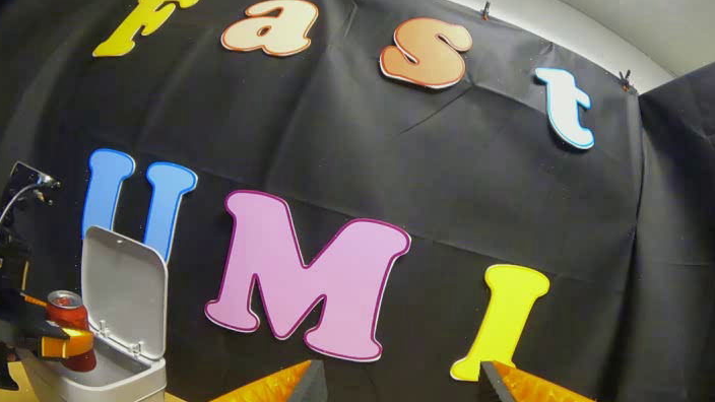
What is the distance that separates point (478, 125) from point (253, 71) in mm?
517

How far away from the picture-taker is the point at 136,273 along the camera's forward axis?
14.67 inches

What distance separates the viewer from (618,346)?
576 millimetres

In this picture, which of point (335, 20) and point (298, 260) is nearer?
point (298, 260)

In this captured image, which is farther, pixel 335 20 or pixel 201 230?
pixel 335 20

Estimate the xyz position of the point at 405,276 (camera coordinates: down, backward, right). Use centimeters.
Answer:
(16.0, -58.3, 8.8)

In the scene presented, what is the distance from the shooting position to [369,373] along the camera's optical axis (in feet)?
1.82

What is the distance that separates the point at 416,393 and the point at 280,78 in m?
0.81

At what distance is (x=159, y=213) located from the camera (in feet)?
1.88

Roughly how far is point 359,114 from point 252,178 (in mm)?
255

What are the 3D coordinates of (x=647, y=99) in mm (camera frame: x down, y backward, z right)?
(-442, -745, 995)

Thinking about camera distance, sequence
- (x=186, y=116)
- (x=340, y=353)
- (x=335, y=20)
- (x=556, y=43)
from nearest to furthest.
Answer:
(x=340, y=353) → (x=186, y=116) → (x=335, y=20) → (x=556, y=43)

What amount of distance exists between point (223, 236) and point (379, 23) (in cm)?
67.7

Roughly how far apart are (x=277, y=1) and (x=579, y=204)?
971 millimetres

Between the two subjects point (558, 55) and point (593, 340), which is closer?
point (593, 340)

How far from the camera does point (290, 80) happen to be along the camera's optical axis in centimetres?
65.1

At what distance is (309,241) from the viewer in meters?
0.58

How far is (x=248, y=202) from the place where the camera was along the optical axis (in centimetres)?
58.6

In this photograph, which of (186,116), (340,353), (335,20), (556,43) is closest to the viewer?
(340,353)

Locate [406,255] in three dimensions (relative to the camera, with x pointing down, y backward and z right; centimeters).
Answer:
(11.4, -58.9, 9.1)

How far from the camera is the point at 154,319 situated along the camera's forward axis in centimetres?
36.0

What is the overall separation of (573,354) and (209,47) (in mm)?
1223

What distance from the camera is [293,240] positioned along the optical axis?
58.0 cm
